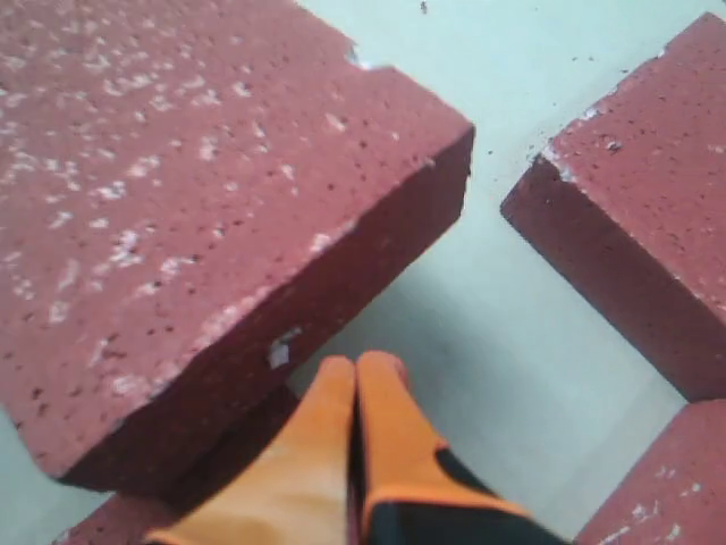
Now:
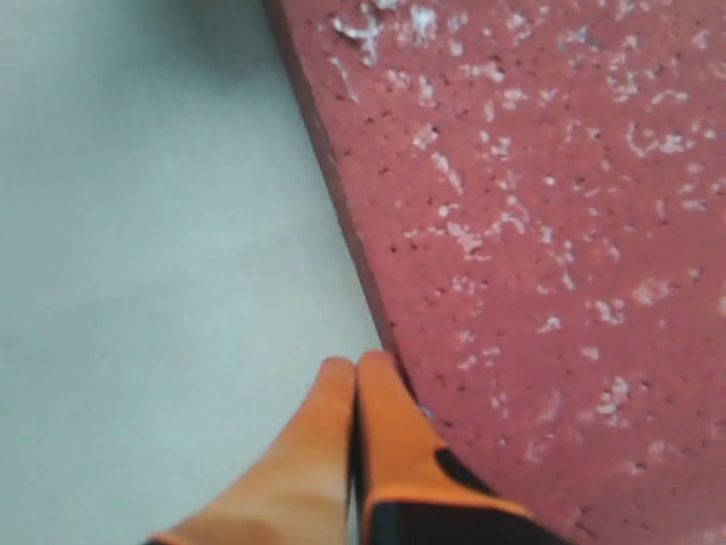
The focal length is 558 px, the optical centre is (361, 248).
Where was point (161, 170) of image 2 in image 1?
out of view
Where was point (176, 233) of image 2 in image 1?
out of view
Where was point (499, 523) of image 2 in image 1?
on the gripper
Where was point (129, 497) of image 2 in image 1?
out of view
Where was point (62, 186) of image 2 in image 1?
out of view
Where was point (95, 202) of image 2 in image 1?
out of view
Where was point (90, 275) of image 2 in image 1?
out of view
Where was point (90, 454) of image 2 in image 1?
out of view
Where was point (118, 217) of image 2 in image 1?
out of view
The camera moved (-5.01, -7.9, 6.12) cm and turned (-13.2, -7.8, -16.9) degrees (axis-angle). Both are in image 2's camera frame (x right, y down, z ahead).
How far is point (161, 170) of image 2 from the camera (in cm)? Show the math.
Same point in image 1: out of view, so can't triangulate
Depth ~ 16.1 cm
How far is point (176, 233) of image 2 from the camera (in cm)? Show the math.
Same point in image 1: out of view, so can't triangulate
Depth ~ 15.9 cm
